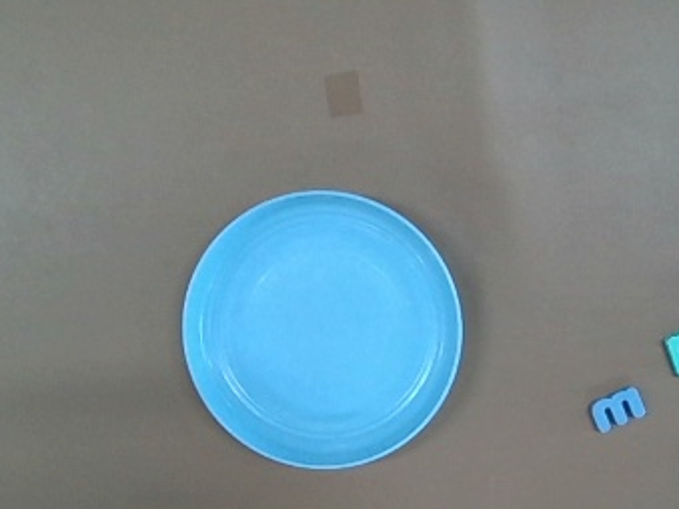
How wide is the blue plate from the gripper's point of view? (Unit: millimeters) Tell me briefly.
196 millimetres or so.
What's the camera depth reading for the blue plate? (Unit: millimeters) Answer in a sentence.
The depth is 563 millimetres.
